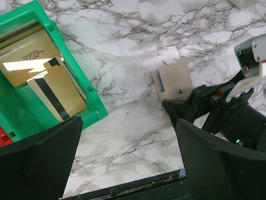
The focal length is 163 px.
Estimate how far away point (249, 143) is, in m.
0.200
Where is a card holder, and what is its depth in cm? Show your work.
Pixel: (176, 79)
Edges: (155, 88), (190, 77)
Span in pixels = √((190 − 155)² + (88 − 77)²) = 37 px
Physical span ≈ 7.3 cm
Depth = focal length × physical span / span in pixels = 163 × 7.3 / 37 = 32.2 cm
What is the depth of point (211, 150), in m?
0.080
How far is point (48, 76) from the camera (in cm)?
25.9
